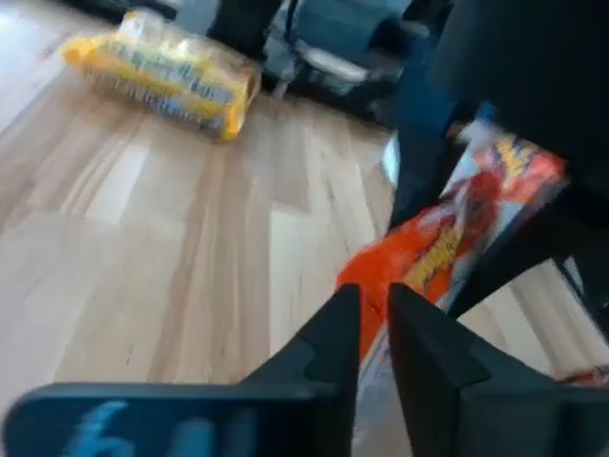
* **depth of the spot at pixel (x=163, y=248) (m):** 0.24
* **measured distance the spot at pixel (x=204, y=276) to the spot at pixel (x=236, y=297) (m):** 0.02
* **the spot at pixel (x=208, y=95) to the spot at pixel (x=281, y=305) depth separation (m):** 0.08
